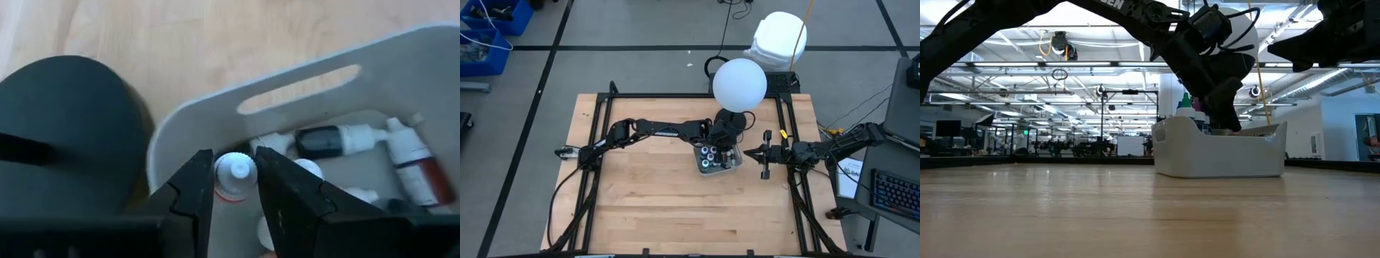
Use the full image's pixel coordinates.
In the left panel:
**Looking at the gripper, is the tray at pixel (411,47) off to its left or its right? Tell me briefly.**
Right!

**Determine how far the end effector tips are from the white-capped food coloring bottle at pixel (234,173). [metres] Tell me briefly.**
The gap is 0.013 meters.

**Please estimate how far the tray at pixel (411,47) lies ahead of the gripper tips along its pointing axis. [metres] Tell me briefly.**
Approximately 0.013 meters.

